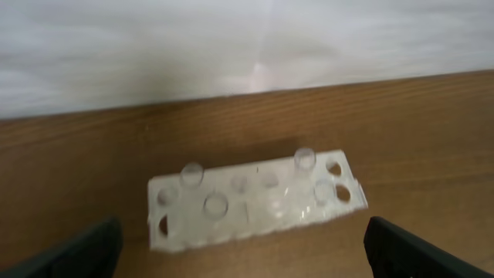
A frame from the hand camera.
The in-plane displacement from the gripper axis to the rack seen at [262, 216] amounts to 1 cm to the right and 7 cm down.
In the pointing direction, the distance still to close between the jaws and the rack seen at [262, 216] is 9 cm.
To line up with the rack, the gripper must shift right.
